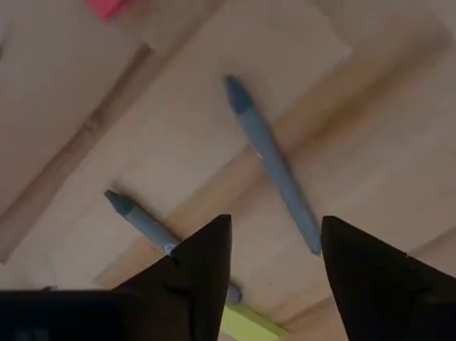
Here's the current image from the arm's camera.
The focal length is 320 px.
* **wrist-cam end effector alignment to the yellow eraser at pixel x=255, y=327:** left 0.008 meters, then down 0.087 meters
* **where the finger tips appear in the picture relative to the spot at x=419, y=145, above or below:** below
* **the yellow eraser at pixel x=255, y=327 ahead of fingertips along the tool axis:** 0.044 meters
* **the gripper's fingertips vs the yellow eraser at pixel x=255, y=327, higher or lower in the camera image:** higher
